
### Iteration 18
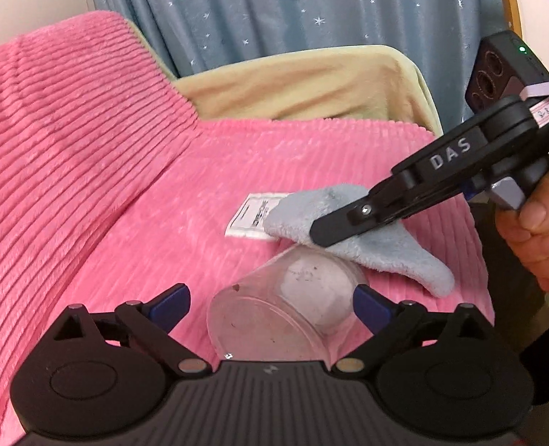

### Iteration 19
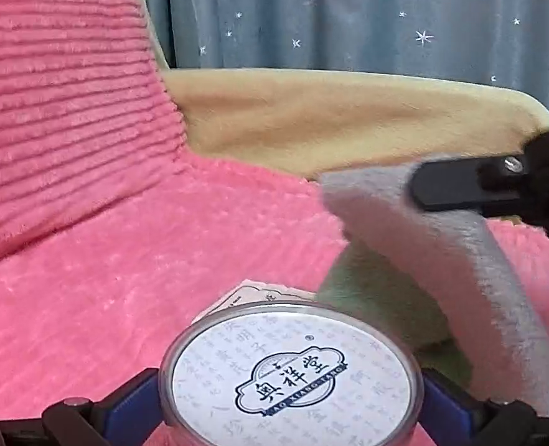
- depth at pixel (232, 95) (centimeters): 65.2
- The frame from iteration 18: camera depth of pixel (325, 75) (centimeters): 48.3
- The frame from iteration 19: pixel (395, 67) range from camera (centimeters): 69.9
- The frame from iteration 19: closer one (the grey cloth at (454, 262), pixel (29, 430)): pixel (29, 430)
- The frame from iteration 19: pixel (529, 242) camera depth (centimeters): 44.8
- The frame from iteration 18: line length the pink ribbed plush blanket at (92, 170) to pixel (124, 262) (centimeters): 17.9
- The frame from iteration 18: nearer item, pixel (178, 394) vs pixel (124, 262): pixel (178, 394)
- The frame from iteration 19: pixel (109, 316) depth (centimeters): 30.3
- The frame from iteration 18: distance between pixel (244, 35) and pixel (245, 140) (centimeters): 36.7
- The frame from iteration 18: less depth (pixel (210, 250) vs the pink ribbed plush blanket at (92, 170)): pixel (210, 250)
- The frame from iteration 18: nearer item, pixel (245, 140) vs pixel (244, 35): pixel (245, 140)
